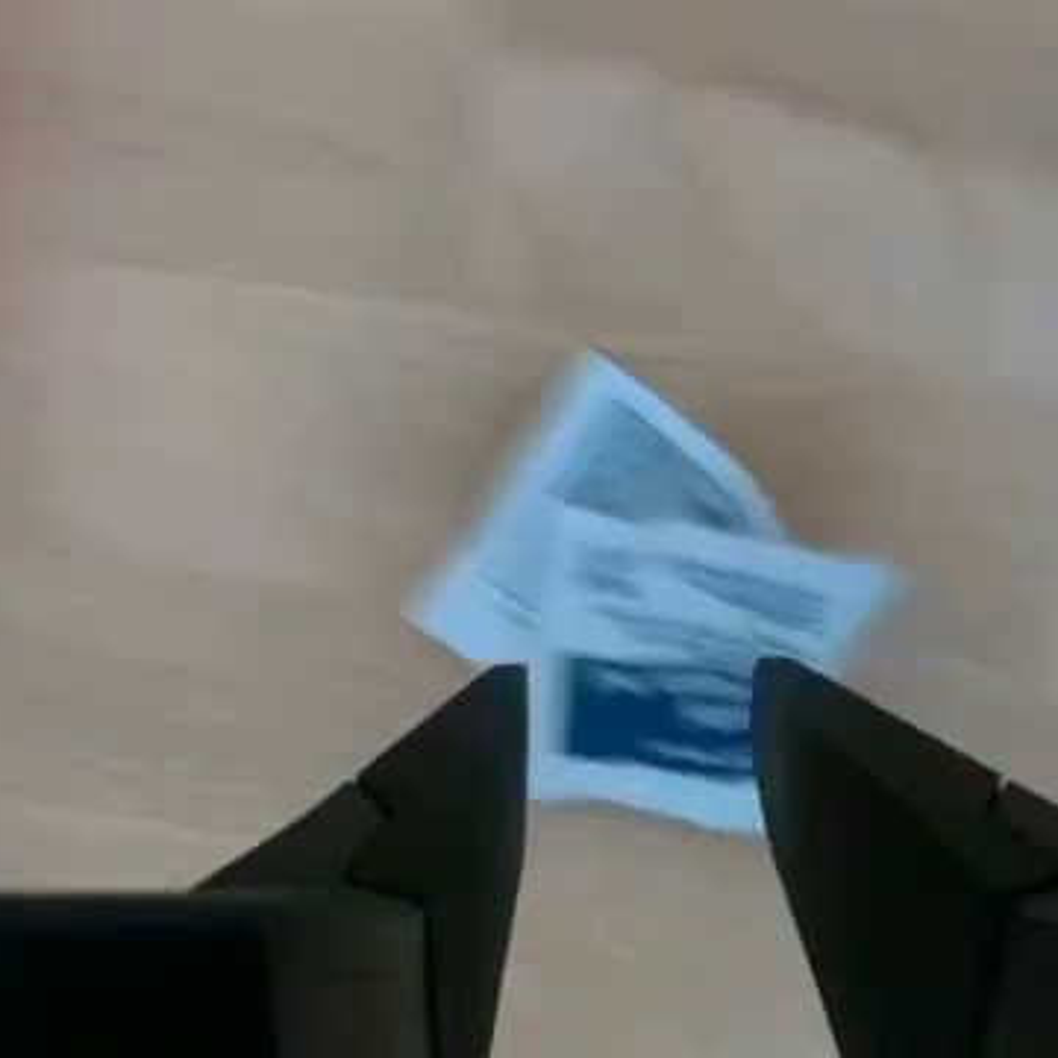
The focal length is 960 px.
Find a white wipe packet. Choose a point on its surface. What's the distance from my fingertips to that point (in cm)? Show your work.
Where the fingertips would meet: at (635, 697), depth ~ 10.9 cm
White wipe packet: at (680, 601), depth ~ 13.4 cm
Ahead = object depth - fingertip depth = 13.4 - 10.9 = 2.5 cm
Right of the fingertips ~ 0.9 cm
Down from the fingertips ~ -0.9 cm
Distance = sqrt(ahead**2 + right**2 + down**2) = sqrt(2.5**2 + 0.9**2 + (-0.9)**2) = 2.8 cm
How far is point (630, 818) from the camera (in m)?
0.159
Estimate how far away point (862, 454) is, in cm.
14.0
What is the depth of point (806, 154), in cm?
13.0
